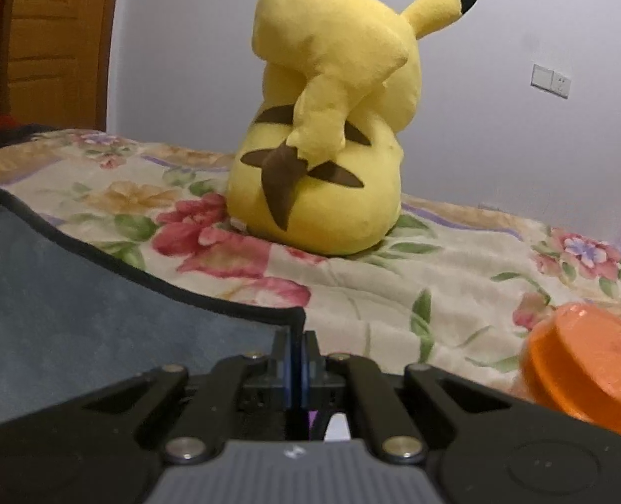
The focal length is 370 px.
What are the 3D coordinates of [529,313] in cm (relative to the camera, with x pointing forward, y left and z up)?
(41.6, -28.6, -7.9)

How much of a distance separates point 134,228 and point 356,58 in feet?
1.145

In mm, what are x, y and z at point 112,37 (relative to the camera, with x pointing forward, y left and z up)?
(1439, 992, 1094)

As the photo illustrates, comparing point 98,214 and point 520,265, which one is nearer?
point 98,214

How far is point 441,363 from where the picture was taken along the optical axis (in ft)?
1.031

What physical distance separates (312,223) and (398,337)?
0.566ft

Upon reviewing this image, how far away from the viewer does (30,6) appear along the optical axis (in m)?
0.897

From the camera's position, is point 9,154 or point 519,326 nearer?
point 519,326

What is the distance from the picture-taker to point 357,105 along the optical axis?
430 mm

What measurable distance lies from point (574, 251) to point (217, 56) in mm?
1479

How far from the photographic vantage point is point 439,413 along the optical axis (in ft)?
0.218

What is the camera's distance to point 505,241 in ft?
1.934

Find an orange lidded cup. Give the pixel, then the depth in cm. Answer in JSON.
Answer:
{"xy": [599, 375], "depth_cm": 9.3}

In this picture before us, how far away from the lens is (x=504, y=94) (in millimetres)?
1181

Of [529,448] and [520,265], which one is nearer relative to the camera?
[529,448]

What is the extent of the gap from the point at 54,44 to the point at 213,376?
1752 mm

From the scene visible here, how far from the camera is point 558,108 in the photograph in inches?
44.46

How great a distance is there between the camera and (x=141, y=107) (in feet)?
5.189
